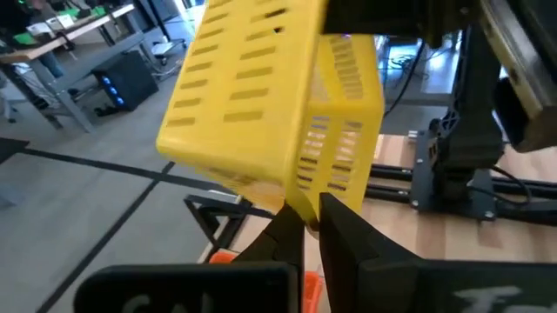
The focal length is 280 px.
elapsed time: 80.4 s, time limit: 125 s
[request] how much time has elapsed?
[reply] 80.4 s
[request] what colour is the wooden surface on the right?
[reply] light brown
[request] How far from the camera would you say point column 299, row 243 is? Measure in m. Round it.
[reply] 0.07 m.
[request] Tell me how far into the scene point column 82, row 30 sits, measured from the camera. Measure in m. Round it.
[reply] 2.68 m.
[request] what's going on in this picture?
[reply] a black gripper is up against a tilted plastic basket with slots, above a wooden surface in what looks like a workshop or lab.
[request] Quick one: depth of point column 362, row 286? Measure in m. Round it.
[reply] 0.05 m.
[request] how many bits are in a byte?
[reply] eight
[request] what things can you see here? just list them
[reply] a yellow basket, black gripper fingers, a wooden surface, black rods, a workbench, a black box with blue lights, a grey floor
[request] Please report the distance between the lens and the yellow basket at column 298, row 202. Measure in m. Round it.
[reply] 0.09 m.
